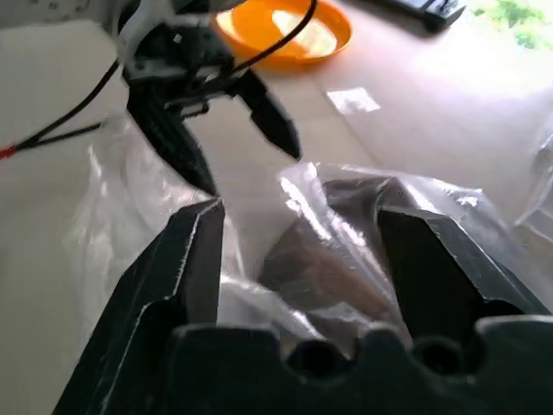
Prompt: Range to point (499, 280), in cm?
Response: Approx. 6.7 cm.

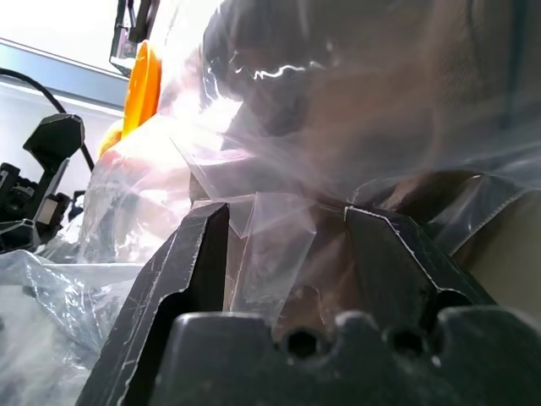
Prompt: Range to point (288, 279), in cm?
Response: Approx. 11.3 cm.

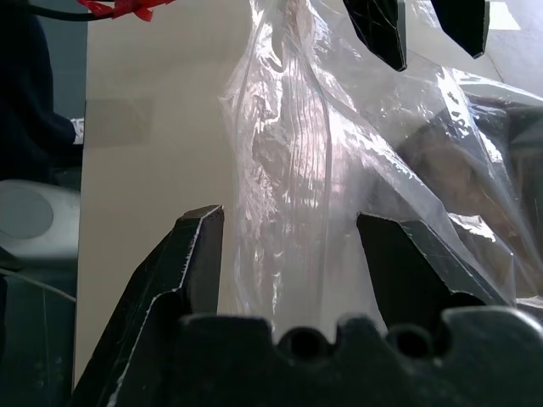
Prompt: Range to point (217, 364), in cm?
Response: Approx. 5.2 cm.

